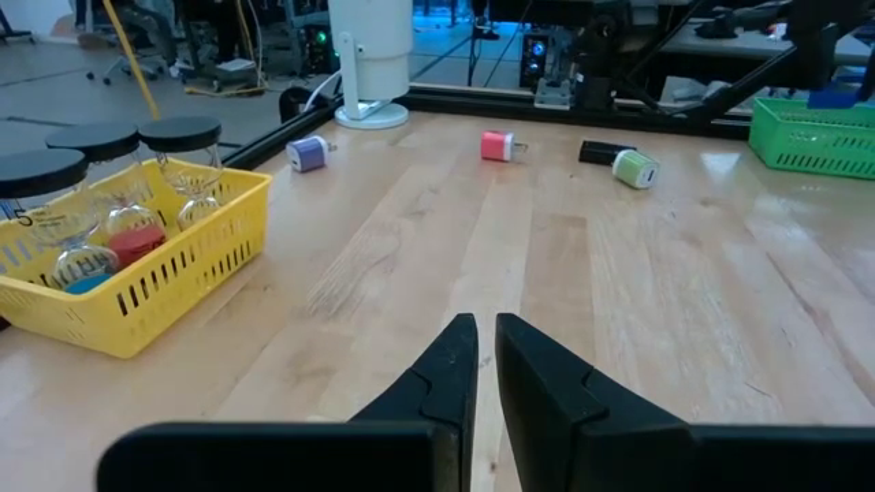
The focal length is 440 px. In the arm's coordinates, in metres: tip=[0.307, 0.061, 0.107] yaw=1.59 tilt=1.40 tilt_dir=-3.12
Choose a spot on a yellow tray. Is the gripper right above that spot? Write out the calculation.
Yellow tray: pixel (111, 320)
Where the gripper would land: below the image
Gap right in the image ~ -0.178 m
Gap up in the image ~ 0.091 m
Image right, in the arm's axes = (cos(yaw), sin(yaw)) = (cos(1.59), sin(1.59)) = (-0.019, 1.000)
Image up, in the arm's axes = (-sin(yaw), cos(yaw)) = (-1.000, -0.019)
Move = gap right * image right + gap up * image up = -0.178 * (-0.019, 1.000) + 0.091 * (-1.000, -0.019) = (-0.088, -0.180) m
Goal = tip + move = (0.307, 0.061) + (-0.088, -0.180) = (0.219, -0.119) m
Length of the move = sqrt((-0.088)**2 + (-0.180)**2) = 0.200 m
Lined up (within 0.02 m)? 0.200 >= 0.02, so no
